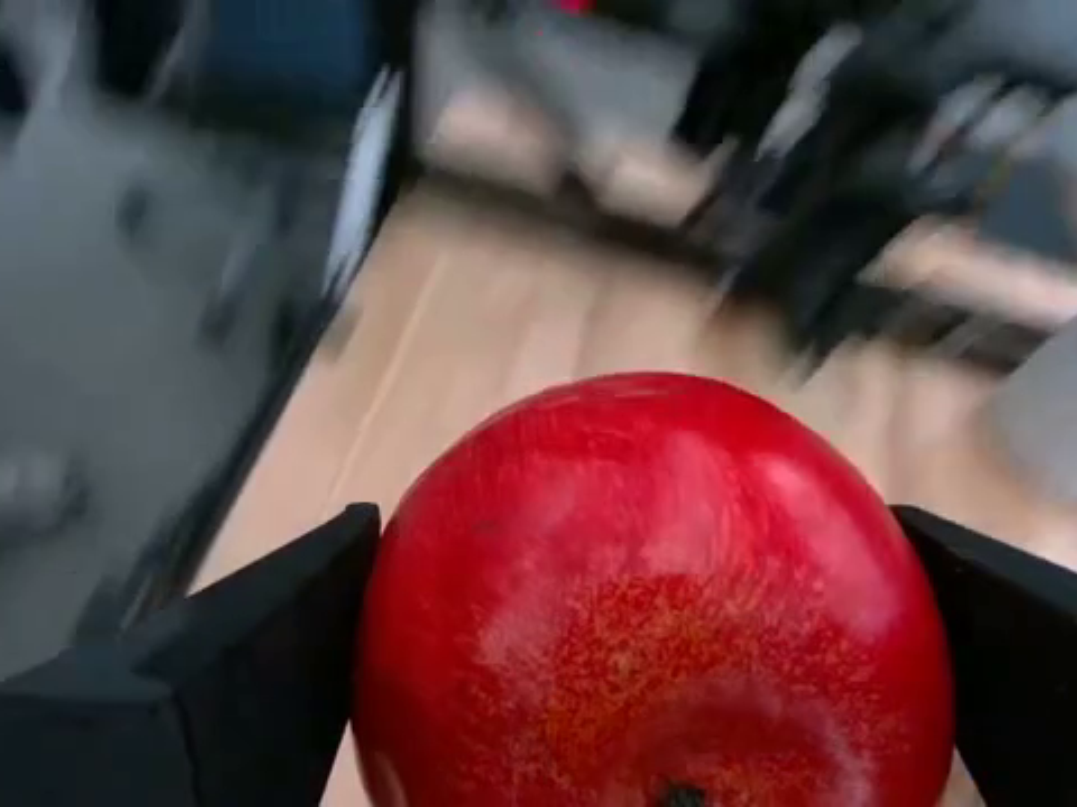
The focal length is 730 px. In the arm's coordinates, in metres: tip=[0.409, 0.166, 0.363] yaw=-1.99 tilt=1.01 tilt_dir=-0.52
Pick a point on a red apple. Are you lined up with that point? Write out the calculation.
Red apple: pixel (651, 595)
Where the gripper would land if lowered straight down: (644, 530)
Gap right in the image ≈ -0.007 m
Gap up in the image ≈ -0.021 m
Image right, in the arm's axes = (cos(yaw), sin(yaw)) = (cos(-1.99), sin(-1.99)) = (-0.407, -0.913)
Image up, in the arm's axes = (-sin(yaw), cos(yaw)) = (0.913, -0.407)
Move = gap right * image right + gap up * image up = -0.007 * (-0.407, -0.913) + (-0.021) * (0.913, -0.407) = (-0.016, 0.015) m
Target = tip + move = (0.409, 0.166) + (-0.016, 0.015) = (0.393, 0.181) m
Distance to move = sqrt((-0.016)^2 + 0.015^2) = 0.022 m
Lined up (within 0.02 m)? 0.022 >= 0.02, so no
